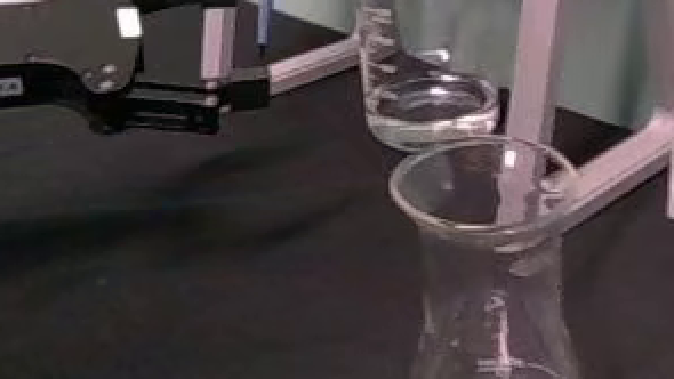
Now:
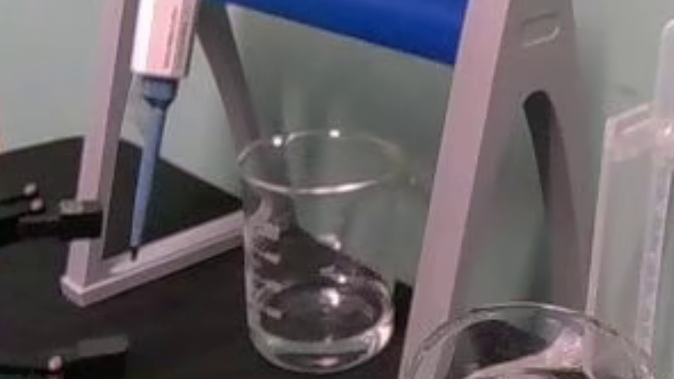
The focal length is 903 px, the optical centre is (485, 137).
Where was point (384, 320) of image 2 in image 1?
[489, 107]
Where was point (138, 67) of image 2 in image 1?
out of view
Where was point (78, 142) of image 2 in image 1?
out of view
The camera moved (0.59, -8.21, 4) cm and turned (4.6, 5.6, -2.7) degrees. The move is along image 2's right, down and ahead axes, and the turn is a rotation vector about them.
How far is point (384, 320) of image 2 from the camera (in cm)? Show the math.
Match in image 1: (489, 107)
Lens distortion: small
With the camera's turn undone = (489, 107) rotated by (-4.6, -5.6, 2.7) degrees = (400, 178)
Parallax in y = 178 - 320 = -142 px
Pixels from centre = 178 - 137 = 41 px
Depth = (focal length * move down - pixels from centre * move ahead) / parallax = (903 * (-8.21) - 41 * 4) / (-142) = (-7413.63 - 164) / (-142) = -7577.63 / (-142) = 53.4 cm
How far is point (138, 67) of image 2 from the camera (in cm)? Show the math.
Match in image 1: out of view, so can't triangulate
Depth ≈ 47.5 cm
